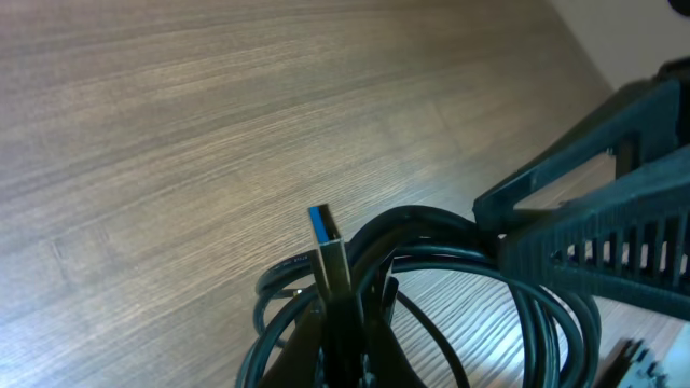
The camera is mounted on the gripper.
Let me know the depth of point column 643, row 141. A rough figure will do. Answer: 128 mm
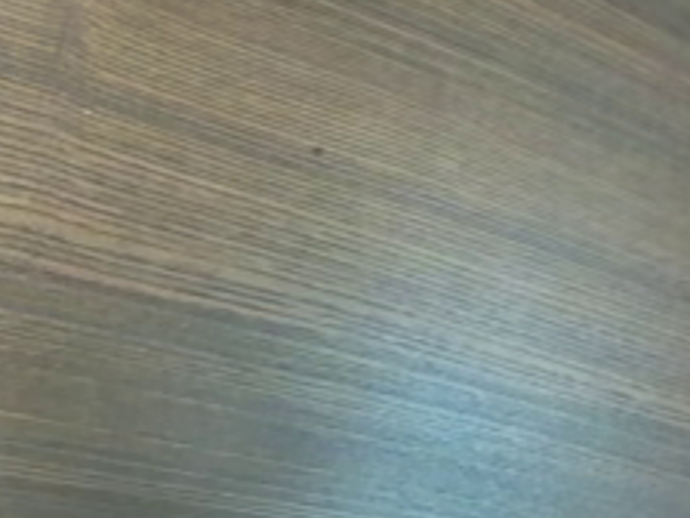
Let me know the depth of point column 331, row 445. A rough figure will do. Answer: 355 mm
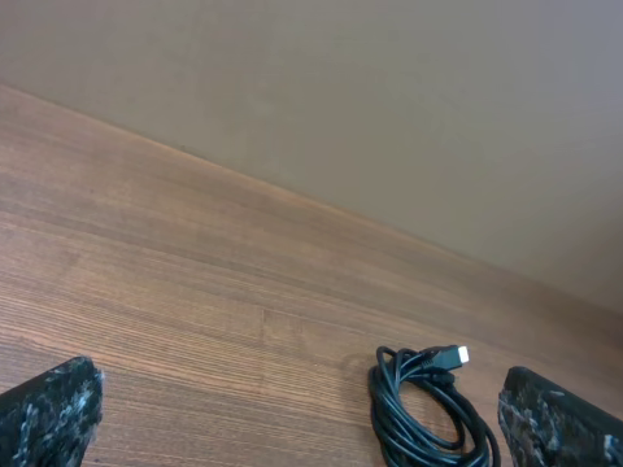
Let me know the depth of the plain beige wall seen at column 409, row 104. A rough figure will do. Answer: 592 mm
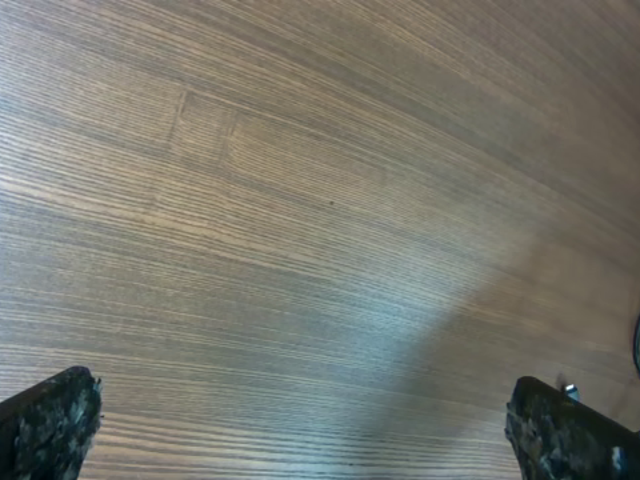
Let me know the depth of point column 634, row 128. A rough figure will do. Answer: 508 mm
